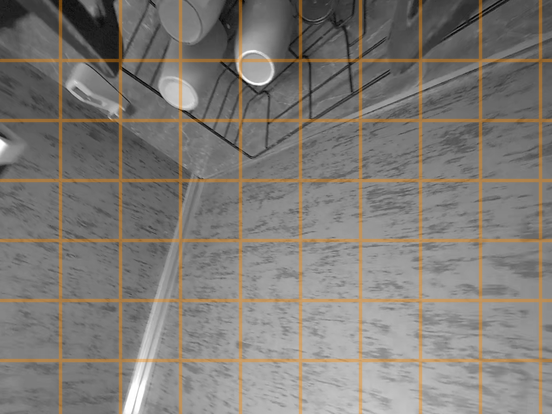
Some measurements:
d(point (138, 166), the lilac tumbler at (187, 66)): 535 mm
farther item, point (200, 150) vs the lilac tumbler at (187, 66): point (200, 150)
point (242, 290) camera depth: 615 mm
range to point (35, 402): 538 mm
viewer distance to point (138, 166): 815 mm
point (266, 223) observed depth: 656 mm
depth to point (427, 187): 456 mm
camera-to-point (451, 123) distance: 481 mm
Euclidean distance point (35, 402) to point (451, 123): 986 mm
